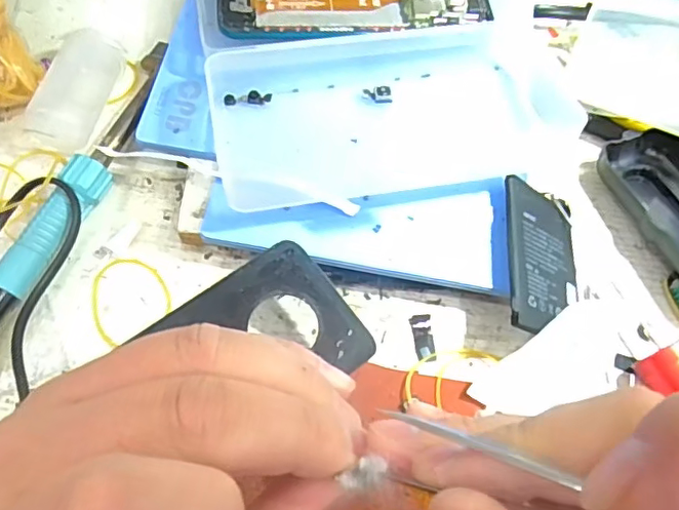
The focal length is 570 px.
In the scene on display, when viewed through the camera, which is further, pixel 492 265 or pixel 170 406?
pixel 492 265

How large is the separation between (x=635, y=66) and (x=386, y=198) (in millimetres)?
203

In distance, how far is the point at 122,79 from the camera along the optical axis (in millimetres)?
357

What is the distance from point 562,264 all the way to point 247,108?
0.196 m

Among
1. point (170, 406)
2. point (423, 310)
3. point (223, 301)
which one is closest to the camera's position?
point (170, 406)

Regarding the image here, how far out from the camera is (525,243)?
29.8 centimetres

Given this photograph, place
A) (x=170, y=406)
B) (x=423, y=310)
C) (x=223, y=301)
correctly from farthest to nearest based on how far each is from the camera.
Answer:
(x=423, y=310), (x=223, y=301), (x=170, y=406)

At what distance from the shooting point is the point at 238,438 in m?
0.129

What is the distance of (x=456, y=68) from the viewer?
0.347 meters

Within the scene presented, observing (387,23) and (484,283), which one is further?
(387,23)

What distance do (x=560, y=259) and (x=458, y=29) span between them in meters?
0.147

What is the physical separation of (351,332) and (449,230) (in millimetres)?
82

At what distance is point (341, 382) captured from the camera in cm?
17.4

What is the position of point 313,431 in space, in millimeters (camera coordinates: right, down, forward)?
(-6, 43, 140)

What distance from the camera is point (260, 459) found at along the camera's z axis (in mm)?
132

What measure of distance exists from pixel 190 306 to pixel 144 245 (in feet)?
0.214

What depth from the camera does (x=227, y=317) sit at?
27.5cm

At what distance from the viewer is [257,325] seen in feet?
1.012

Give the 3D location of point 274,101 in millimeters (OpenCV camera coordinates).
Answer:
(-37, -88, 329)

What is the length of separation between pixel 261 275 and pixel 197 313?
1.39 inches

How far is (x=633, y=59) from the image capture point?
0.383 meters

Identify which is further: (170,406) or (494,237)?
(494,237)

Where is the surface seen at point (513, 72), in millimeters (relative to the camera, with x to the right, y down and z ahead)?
(107, -112, 353)
